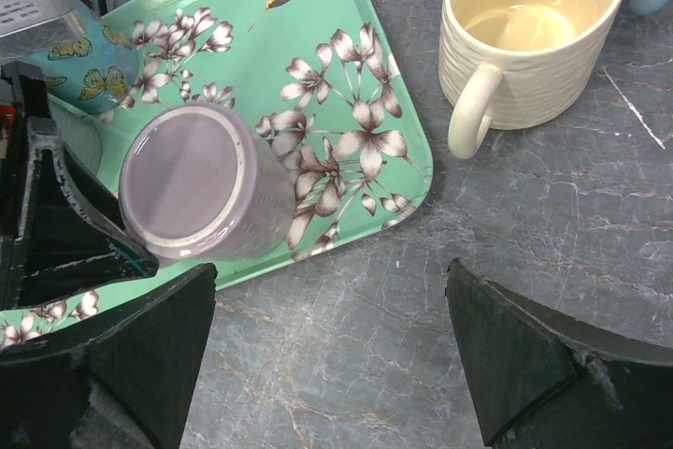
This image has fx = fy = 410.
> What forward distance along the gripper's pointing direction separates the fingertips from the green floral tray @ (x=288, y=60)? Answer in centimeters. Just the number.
24.8
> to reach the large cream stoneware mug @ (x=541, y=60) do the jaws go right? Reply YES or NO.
YES
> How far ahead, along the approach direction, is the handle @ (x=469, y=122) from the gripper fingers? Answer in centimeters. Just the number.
10.8
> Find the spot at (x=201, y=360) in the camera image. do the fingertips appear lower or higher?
higher
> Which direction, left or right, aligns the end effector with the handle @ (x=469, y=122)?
right
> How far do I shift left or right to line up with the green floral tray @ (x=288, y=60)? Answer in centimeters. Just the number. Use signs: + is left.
3.8
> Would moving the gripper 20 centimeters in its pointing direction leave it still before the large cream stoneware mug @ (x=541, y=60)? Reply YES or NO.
NO
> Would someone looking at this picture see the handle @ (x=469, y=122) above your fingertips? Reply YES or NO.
YES
